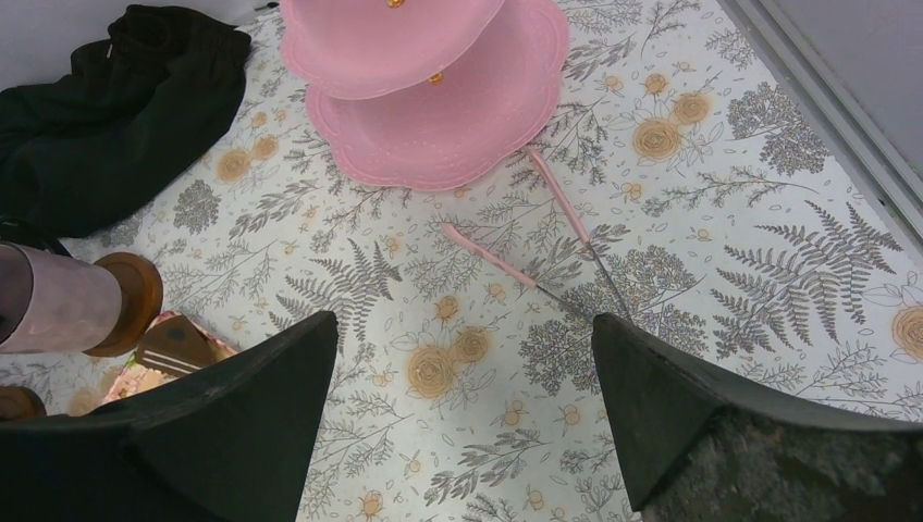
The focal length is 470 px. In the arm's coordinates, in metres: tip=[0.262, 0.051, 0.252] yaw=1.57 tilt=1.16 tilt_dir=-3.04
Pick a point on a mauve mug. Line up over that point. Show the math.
Mauve mug: pixel (59, 293)
Spot straight below the gripper: (537, 370)
Gap right in the picture ≈ -0.389 m
Gap up in the picture ≈ 0.064 m
Picture right, in the arm's axes = (cos(yaw), sin(yaw)) = (cos(1.57), sin(1.57)) = (0.001, 1.000)
Picture up, in the arm's axes = (-sin(yaw), cos(yaw)) = (-1.000, 0.001)
Move = gap right * picture right + gap up * picture up = -0.389 * (0.001, 1.000) + 0.064 * (-1.000, 0.001) = (-0.064, -0.389) m
New position = tip + move = (0.262, 0.051) + (-0.064, -0.389) = (0.198, -0.338) m
Length of the move = sqrt((-0.064)^2 + (-0.389)^2) = 0.394 m
Lined up already (within 0.02 m)? 0.394 >= 0.02, so no
